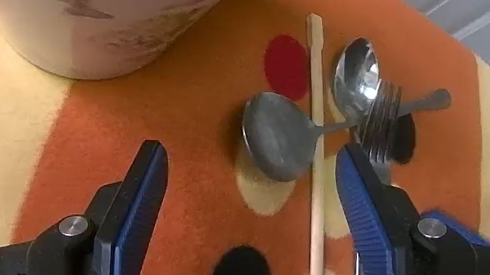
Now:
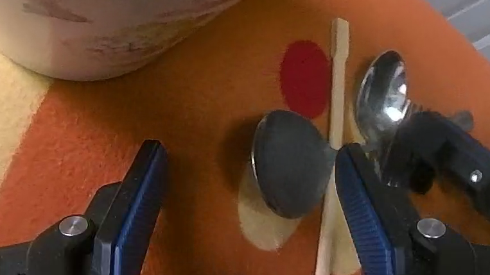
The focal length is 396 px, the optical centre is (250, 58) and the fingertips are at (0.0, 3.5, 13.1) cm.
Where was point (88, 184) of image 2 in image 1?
[105, 167]
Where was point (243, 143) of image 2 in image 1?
[236, 123]
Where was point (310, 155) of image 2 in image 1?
[296, 130]
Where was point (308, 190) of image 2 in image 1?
[298, 160]
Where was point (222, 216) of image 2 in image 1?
[223, 188]
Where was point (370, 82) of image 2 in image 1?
[345, 66]
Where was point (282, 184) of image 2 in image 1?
[270, 151]
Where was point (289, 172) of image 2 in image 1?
[278, 144]
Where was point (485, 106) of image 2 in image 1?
[460, 85]
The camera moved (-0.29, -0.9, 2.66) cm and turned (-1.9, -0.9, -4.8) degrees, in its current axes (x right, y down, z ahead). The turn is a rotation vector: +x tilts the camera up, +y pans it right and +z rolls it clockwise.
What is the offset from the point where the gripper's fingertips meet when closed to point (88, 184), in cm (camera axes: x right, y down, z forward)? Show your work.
Same point in image 1: (105, 167)
Lens distortion: too large to triangulate
Depth by eye: about 11.3 cm
Right of the camera: about -5.1 cm
Down from the camera: about 4.0 cm
From the fingertips = (right, down, depth) - fingertips = (-5.1, 4.0, 11.3) - (0.0, 3.5, 13.1) = (-5.1, 0.5, -1.8) cm
Would the fingertips close on that exact spot? no
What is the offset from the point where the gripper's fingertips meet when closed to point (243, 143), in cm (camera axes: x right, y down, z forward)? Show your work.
Same point in image 1: (236, 123)
Lens distortion: small
Corrected for the turn = (236, 123) rotated by (1.9, 0.9, 4.8) degrees = (237, 108)
Disparity in y = 108 - 143 = -35 px
Pixels from centre = 108 - 58 = 50 px
Depth = (focal length * move down - pixels from centre * move ahead) / disparity = (396 * (-0.9) - 50 * 2.66) / (-35) = (-356.4 - 133) / (-35) = -489.4 / (-35) = 14.0 cm
Right of the camera = (x - centre x) * depth / focal length = (243 - 250) * 14.0 / 396 = -0.2 cm
Down from the camera = (y - centre y) * depth / focal length = (143 - 58) * 14.0 / 396 = 3.0 cm
From the fingertips = (right, down, depth) - fingertips = (-0.2, 3.0, 14.0) - (0.0, 3.5, 13.1) = (-0.2, -0.5, 0.9) cm
Would the fingertips close on that exact spot? maybe
